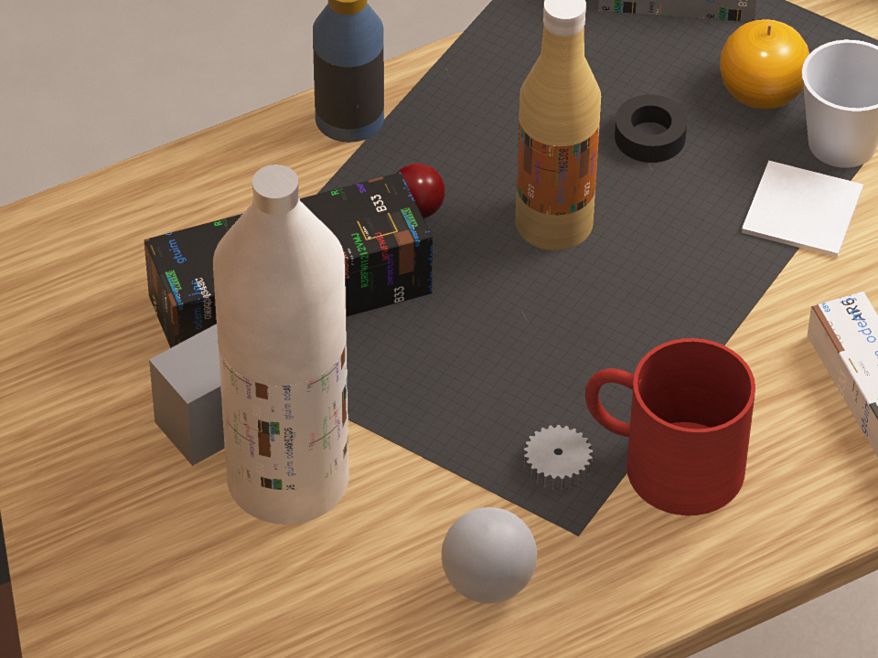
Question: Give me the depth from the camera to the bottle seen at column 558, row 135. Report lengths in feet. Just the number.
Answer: 8

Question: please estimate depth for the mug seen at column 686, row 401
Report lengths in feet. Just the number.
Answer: 8

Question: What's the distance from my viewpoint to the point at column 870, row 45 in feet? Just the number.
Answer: 9

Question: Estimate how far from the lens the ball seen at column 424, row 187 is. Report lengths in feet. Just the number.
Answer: 8

